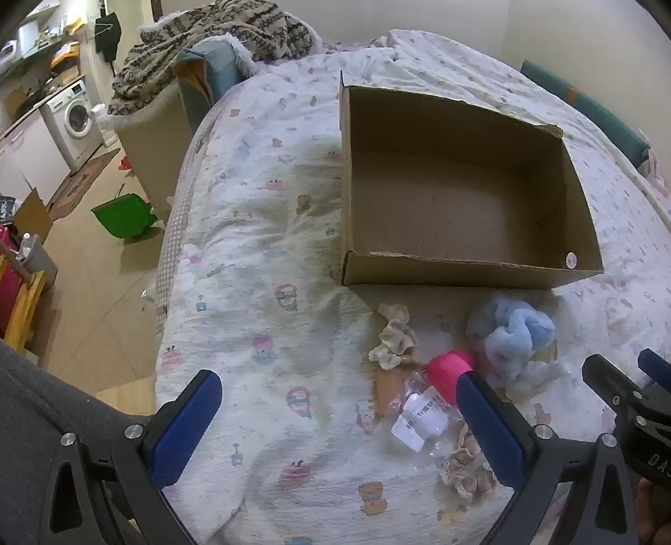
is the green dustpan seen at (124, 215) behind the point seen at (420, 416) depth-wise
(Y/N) Y
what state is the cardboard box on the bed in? open and empty
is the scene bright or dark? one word Bright
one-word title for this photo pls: Bedroom
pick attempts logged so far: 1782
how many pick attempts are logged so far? 1782 pick attempts have been logged so far.
